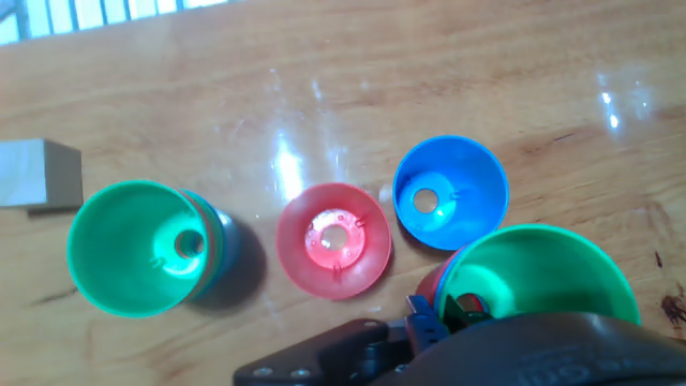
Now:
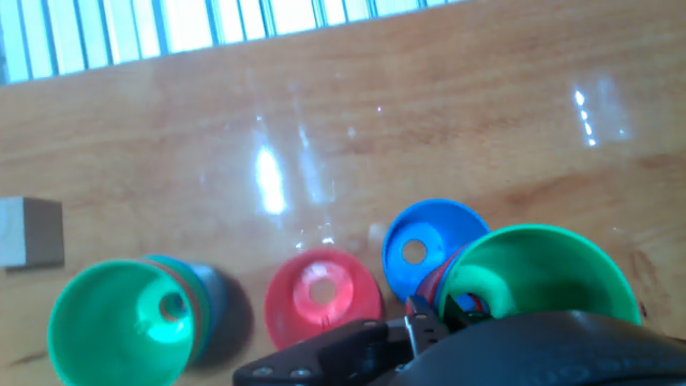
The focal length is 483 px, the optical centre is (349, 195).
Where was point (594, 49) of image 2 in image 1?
[609, 1]
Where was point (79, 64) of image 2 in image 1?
[98, 20]
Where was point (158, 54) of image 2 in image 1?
[174, 9]
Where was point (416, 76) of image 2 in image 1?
[429, 28]
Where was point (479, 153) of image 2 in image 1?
[492, 105]
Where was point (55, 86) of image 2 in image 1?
[74, 40]
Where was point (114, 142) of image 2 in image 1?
[131, 93]
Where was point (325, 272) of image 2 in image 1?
[337, 220]
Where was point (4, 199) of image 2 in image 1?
[26, 140]
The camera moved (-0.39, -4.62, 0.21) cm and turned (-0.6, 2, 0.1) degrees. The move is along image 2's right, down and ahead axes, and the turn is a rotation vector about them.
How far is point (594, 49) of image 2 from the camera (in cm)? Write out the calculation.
Same point in image 1: (609, 1)
Lens distortion: small
Without the rotation = (609, 1) rotated by (0.6, -2, -0.1) degrees = (588, -2)
Disparity in y = -2 - 49 = -51 px
Pixels from centre = -2 - 195 = -197 px
Depth = (focal length · move down - pixels from centre · move ahead) / disparity = (483 · (-4.62) - (-197) · 0.21) / (-51) = (-2231.46 - (-41.37)) / (-51) = -2190.09 / (-51) = 42.9 cm
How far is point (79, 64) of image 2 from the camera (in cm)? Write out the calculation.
Same point in image 1: (98, 20)
Lens distortion: small
Without the rotation = (98, 20) rotated by (0.6, -2, -0.1) degrees = (75, 11)
Disparity in y = 11 - 64 = -53 px
Pixels from centre = 11 - 195 = -184 px
Depth = (focal length · move down - pixels from centre · move ahead) / disparity = (483 · (-4.62) - (-184) · 0.21) / (-53) = (-2231.46 - (-38.64)) / (-53) = -2192.82 / (-53) = 41.4 cm
